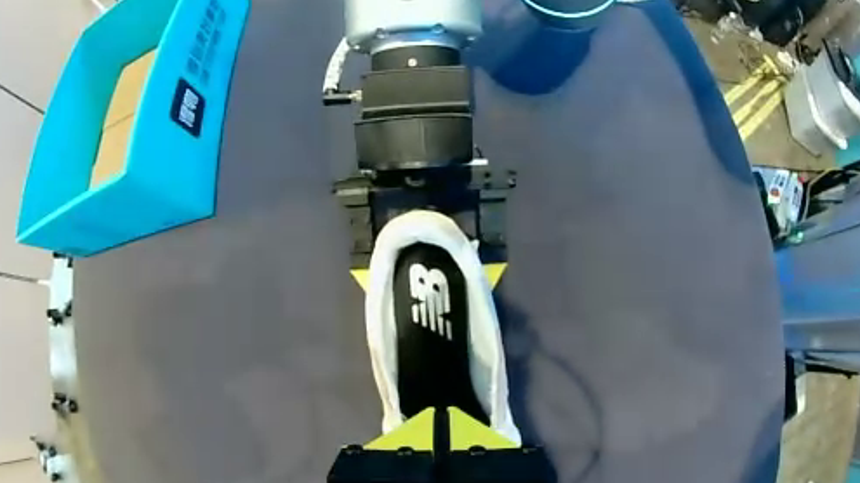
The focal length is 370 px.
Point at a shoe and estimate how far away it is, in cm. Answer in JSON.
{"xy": [433, 329], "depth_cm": 28.3}
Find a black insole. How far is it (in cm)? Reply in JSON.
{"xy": [430, 285], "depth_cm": 28.8}
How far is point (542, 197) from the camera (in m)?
0.33
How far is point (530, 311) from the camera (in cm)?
32.0
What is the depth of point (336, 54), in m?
0.24
